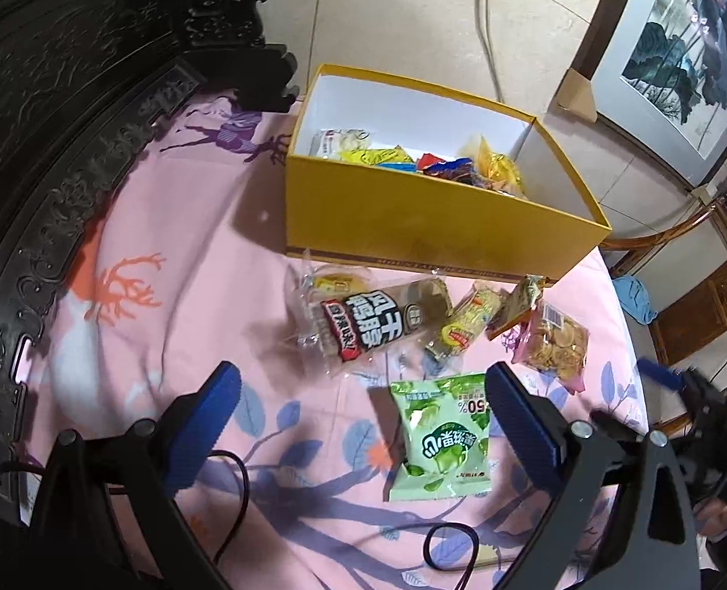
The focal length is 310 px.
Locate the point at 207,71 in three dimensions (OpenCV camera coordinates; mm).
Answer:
(-252, -354, 360)

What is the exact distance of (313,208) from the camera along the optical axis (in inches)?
9.58

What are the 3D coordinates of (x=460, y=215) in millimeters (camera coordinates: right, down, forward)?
(80, -65, 243)

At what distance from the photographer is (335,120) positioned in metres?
0.39

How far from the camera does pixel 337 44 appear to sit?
1.325 ft

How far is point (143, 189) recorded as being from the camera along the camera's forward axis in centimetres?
30.2

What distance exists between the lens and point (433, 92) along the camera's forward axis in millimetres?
346

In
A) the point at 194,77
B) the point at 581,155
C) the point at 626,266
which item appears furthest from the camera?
the point at 626,266

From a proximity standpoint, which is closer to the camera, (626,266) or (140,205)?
(140,205)

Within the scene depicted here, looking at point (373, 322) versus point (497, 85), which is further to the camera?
point (497, 85)

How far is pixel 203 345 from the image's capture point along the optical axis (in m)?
0.24

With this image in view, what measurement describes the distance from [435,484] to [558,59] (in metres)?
0.68

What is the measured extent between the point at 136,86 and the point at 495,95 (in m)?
0.60

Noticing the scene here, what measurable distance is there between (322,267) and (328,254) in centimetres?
1.4

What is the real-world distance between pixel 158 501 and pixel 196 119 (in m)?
0.51

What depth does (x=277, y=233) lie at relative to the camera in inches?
12.36

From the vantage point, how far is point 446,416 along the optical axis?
22.5 centimetres

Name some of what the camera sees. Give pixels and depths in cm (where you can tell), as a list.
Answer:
- pink-edged biscuit packet (555,344): 27.9 cm
- black-and-brown packet (377,324): 21.2 cm
- blue cloth (637,298)
- yellow bar (464,324): 26.0 cm
- orange packet (514,303): 29.1 cm
- black cable (247,488)
